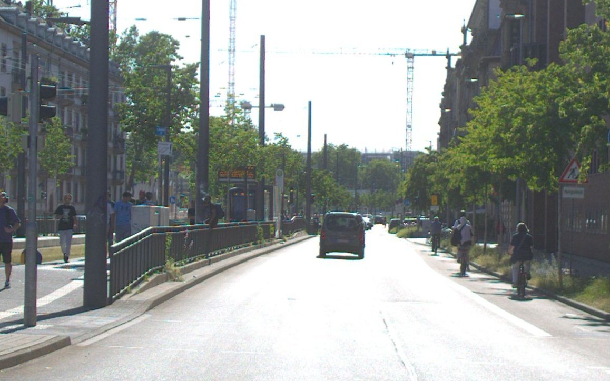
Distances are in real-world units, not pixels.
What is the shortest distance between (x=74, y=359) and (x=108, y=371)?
2.85 ft

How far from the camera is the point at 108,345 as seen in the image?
74.2ft

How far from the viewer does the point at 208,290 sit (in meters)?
39.4

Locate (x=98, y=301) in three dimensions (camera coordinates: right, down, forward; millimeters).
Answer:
(-3683, 1971, 32062)

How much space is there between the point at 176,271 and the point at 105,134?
30.2ft

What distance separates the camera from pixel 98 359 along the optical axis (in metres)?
20.5

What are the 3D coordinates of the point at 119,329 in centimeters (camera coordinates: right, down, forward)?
(-270, 201, 2618)

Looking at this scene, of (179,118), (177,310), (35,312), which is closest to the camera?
(35,312)

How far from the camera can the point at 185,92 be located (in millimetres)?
45306

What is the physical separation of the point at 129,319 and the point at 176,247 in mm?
8789

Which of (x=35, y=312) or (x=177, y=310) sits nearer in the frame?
(x=35, y=312)

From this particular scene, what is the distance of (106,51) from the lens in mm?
29003

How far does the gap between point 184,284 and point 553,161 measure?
14.2 meters

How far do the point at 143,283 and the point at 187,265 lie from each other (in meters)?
8.16

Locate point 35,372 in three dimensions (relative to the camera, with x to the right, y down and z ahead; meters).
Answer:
(-2.66, 1.78, 17.74)

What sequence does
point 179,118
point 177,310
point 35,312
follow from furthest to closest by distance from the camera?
point 179,118, point 177,310, point 35,312

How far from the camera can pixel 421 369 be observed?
20870 mm

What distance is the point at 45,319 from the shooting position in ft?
92.0

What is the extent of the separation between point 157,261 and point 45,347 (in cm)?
1223

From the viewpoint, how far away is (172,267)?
37.1 meters

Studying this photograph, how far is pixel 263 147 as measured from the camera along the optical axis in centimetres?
6892
